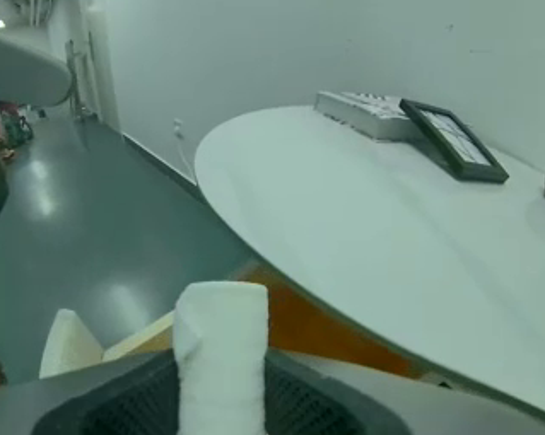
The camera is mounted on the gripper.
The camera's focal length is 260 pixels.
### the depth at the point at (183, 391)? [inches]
3.5 inches

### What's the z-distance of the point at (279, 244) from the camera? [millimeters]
163 millimeters

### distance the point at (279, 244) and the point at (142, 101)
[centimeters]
195.2 centimeters

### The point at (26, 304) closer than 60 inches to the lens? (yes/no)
yes

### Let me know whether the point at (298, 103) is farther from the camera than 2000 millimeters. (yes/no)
no

